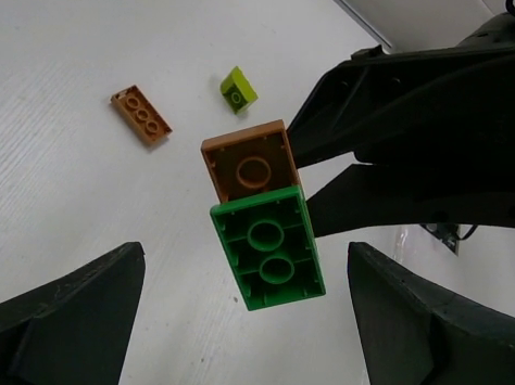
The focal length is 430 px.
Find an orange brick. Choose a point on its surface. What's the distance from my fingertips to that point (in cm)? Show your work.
Where the fingertips would meet: pixel (242, 250), depth ≈ 14.9 cm
Orange brick: pixel (250, 163), depth ≈ 15.9 cm
Forward = object depth − fingertip depth = 15.9 − 14.9 = 1.0 cm
Right of the fingertips ≈ 0.2 cm
Down from the fingertips ≈ -3.2 cm
Distance = √(forward² + right² + down²) = √(1.0² + 0.2² + (-3.2)²) = 3.4 cm
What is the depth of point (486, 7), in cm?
75.3
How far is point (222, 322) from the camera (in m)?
0.431
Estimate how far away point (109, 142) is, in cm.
42.8
